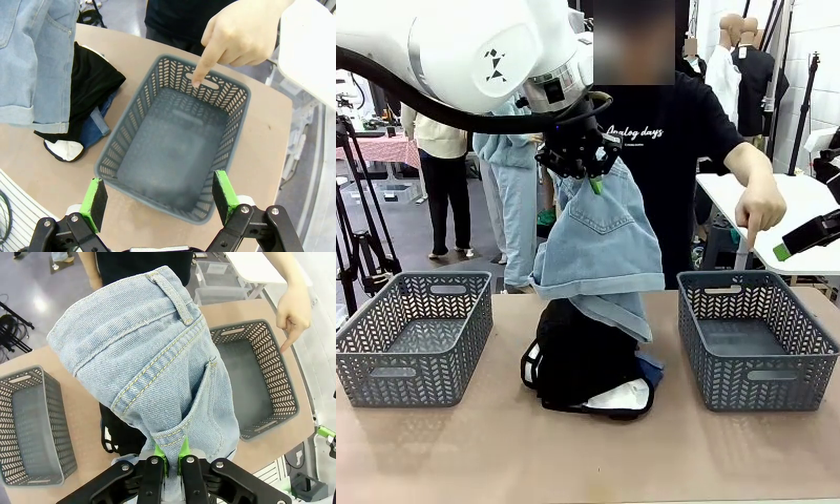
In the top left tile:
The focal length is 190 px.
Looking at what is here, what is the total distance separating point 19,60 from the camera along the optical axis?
0.17 meters

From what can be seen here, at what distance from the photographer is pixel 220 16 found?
19.1 centimetres

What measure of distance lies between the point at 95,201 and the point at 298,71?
31.08 inches

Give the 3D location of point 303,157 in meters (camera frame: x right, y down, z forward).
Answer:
(1.232, 0.247, 1.398)

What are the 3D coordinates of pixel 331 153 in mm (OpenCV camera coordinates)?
(1497, 206, 1258)

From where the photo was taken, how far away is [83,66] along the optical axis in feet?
1.35

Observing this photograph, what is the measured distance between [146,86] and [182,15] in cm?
36.4

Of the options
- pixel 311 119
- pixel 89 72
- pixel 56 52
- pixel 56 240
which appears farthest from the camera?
pixel 311 119

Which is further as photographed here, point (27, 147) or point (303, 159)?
point (303, 159)

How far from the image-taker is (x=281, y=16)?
0.72 meters

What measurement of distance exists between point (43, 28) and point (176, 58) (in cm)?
28.3

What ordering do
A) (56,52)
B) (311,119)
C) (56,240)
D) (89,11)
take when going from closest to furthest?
(56,240), (56,52), (311,119), (89,11)

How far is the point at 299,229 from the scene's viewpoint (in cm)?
116.8

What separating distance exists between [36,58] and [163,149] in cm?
34.0

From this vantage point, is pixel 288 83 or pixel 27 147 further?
pixel 288 83

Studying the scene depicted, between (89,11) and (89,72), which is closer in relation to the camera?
(89,72)

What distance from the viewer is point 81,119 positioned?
0.42 meters

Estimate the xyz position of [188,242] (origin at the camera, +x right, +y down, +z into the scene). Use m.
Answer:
(0.049, 0.260, 0.388)

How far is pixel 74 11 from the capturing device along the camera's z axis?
209 mm

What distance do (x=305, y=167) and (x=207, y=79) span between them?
1.55m

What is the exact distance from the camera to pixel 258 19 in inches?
7.35

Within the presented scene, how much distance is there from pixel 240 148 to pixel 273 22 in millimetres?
337

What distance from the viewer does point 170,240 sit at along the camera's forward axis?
1.275ft
